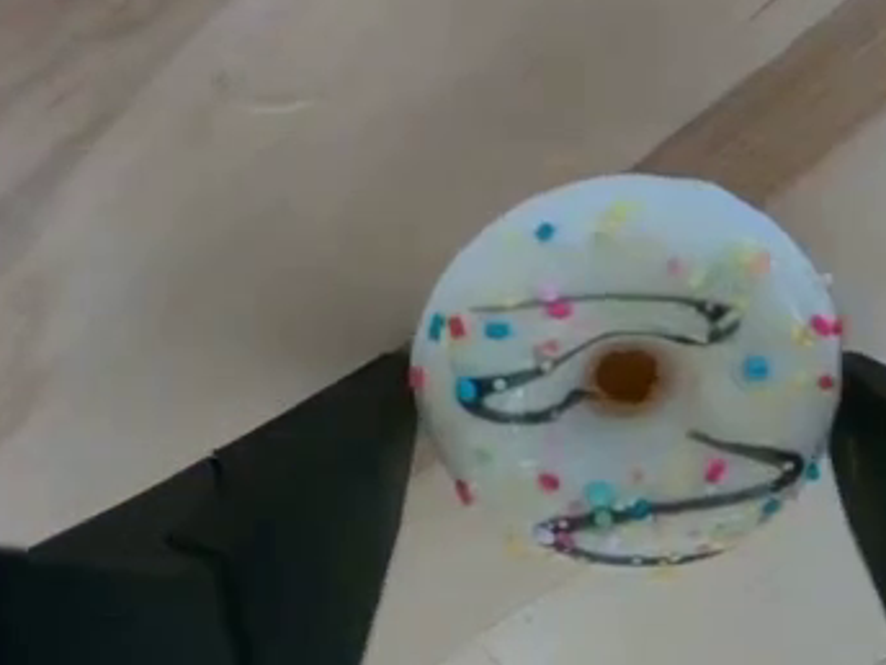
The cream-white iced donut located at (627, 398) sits 16mm from the gripper's fingertips.
